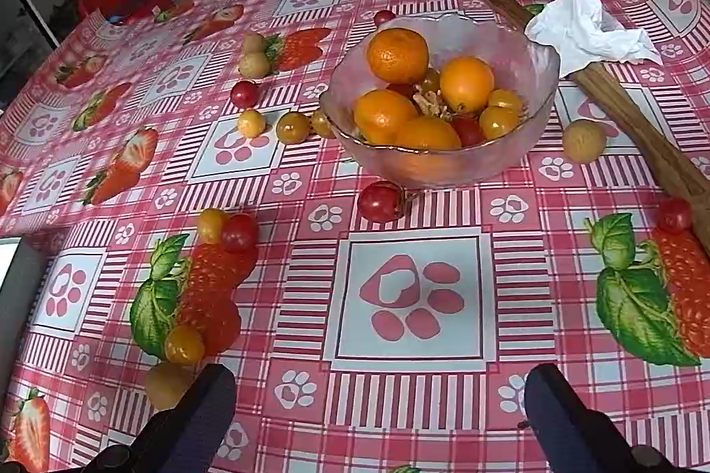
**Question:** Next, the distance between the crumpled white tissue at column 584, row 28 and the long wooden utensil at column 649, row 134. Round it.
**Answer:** ~9cm

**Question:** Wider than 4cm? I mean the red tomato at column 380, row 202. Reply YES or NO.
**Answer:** NO

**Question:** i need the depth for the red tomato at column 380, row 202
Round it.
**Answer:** ~20cm

